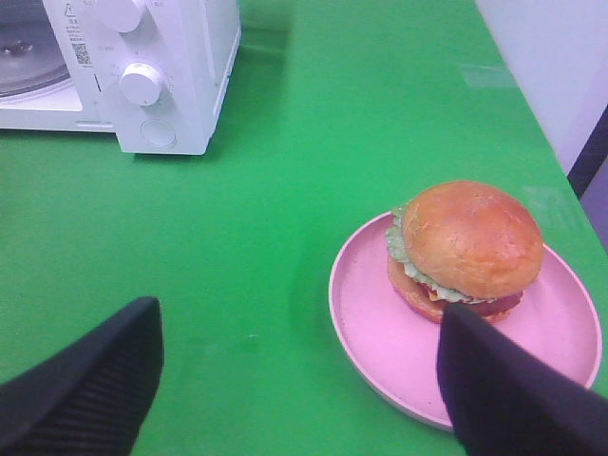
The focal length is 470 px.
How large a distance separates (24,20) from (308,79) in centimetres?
37.1

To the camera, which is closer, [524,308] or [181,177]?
[524,308]

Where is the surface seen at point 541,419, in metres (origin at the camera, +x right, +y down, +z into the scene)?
(0.038, 0.033, 0.076)

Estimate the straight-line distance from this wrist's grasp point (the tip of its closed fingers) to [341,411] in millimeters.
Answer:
249

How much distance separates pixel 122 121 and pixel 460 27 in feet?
1.77

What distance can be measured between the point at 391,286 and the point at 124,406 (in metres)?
0.34

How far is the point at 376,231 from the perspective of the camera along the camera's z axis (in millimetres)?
438

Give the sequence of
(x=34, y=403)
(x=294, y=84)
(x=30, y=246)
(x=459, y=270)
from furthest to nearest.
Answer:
1. (x=294, y=84)
2. (x=30, y=246)
3. (x=459, y=270)
4. (x=34, y=403)

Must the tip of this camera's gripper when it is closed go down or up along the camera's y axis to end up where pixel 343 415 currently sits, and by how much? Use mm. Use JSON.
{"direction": "down", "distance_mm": 114}

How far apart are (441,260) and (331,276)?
3.59 inches

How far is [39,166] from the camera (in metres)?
0.51

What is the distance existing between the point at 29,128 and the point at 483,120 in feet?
1.69

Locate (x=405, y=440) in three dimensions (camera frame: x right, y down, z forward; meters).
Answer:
(0.069, 0.157, 0.328)

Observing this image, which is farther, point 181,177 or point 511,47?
point 511,47

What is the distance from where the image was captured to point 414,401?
339 mm

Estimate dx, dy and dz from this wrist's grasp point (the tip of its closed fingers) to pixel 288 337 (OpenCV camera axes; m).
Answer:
(-0.013, 0.070, 0.259)

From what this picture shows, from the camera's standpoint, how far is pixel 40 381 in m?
0.08

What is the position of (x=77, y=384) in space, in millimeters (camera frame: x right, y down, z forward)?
(-36, 27, 75)

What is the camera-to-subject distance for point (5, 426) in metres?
0.06

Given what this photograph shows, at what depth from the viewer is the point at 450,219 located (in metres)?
0.35

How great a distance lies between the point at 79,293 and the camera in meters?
0.41

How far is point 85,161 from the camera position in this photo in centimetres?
52.1

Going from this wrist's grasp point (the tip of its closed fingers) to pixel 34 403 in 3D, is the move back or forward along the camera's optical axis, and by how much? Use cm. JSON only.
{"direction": "back", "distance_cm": 5.1}

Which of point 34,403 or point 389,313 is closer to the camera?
point 34,403

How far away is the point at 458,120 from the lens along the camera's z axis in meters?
0.58

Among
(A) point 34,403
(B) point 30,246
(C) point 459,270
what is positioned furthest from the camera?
(B) point 30,246

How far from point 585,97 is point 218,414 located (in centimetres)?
65.3
